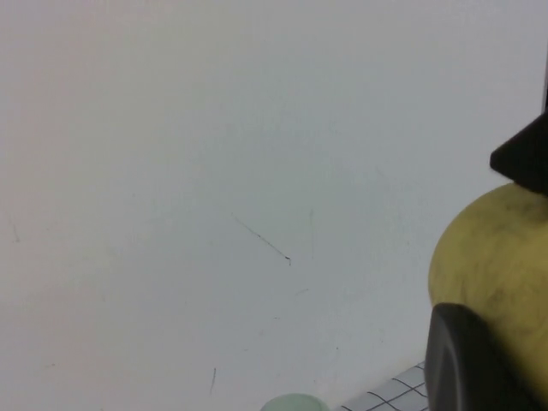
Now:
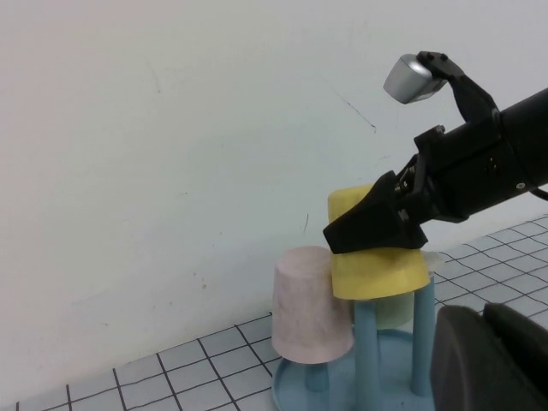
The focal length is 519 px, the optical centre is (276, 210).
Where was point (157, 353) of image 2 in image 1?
out of view
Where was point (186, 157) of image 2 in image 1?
[53, 319]
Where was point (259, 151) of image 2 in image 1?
[153, 299]
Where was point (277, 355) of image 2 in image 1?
out of view
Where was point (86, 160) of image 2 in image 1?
out of view
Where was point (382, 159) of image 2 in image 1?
[300, 292]
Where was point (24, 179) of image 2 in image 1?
out of view
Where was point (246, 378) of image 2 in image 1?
out of view
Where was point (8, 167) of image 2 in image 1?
out of view
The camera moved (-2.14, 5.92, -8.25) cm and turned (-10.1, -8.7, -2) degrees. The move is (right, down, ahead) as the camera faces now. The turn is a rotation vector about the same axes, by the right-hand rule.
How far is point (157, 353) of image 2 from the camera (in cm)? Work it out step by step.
In image 1: out of view, so can't triangulate
Estimated depth ~ 57.3 cm
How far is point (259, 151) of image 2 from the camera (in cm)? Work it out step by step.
In image 1: (153, 299)
Lens distortion: small
Without the rotation = (153, 299) rotated by (10.1, 8.7, 2) degrees = (234, 203)
Shift in y = 203 - 151 = 52 px
Pixels from centre = 203 - 210 = -7 px
Depth = (focal length * move down - pixels from centre * move ahead) / shift = (519 * 5.92 - (-7) * (-8.25)) / 52 = (3072.48 - 57.75) / 52 = 3014.73 / 52 = 58.0 cm
